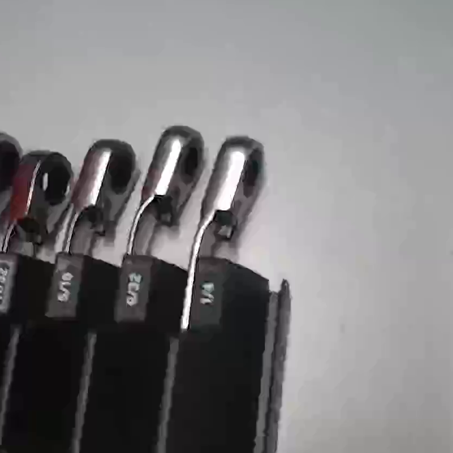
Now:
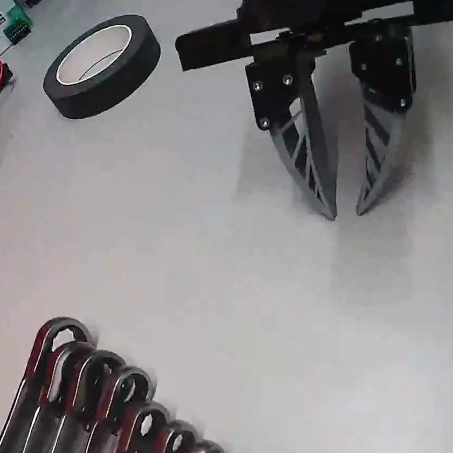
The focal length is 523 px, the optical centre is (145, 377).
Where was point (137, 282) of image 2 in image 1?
out of view
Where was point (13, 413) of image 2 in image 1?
out of view
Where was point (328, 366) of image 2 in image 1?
[163, 30]
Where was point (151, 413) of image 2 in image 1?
out of view
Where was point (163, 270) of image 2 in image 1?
out of view
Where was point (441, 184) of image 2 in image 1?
out of view
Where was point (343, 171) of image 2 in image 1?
out of view
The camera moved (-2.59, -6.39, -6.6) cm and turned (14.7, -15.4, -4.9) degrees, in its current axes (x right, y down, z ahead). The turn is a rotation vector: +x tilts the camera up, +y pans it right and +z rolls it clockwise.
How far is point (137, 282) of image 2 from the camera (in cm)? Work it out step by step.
In image 1: out of view, so can't triangulate
Depth by eye ≈ 33.2 cm
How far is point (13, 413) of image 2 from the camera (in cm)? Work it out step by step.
In image 1: out of view, so can't triangulate
Depth by eye ≈ 29.6 cm
